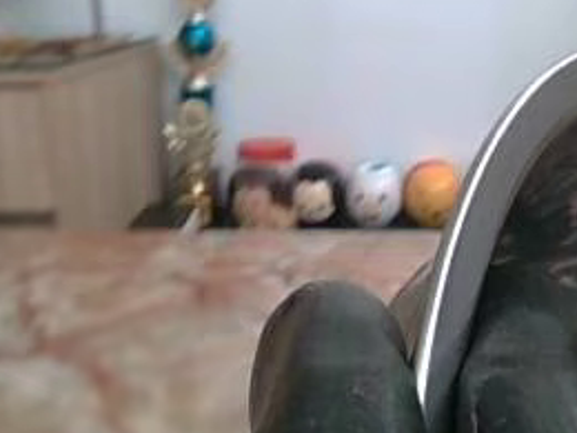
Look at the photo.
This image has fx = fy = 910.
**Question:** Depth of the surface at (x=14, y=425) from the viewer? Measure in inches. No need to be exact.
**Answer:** 22 inches

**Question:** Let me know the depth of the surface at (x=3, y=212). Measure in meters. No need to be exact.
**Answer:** 1.15 meters

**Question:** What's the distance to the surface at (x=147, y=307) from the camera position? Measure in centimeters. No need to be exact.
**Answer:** 77 centimeters

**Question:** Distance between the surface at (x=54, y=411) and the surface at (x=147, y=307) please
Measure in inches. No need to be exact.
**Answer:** 8 inches

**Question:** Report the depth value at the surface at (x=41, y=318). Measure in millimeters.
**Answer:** 756 millimeters

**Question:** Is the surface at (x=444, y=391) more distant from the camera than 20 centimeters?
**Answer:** no

